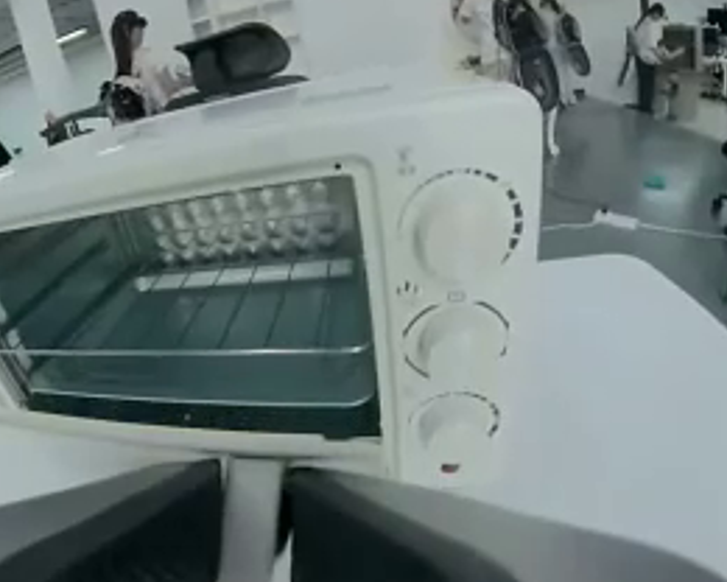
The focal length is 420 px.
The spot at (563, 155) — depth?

366.2 centimetres from the camera.

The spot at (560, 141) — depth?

406.8 centimetres from the camera.

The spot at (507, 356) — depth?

23.4 centimetres from the camera.

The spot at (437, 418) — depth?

25.8 centimetres from the camera.

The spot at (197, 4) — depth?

305.9 centimetres from the camera.

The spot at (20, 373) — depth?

30.1 centimetres from the camera.

